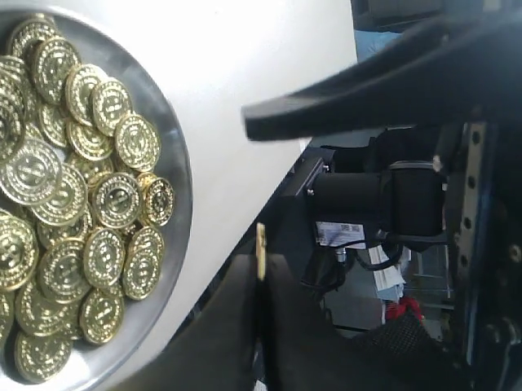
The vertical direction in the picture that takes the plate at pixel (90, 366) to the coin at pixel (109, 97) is up.
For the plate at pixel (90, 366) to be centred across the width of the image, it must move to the right.
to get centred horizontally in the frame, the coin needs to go right.
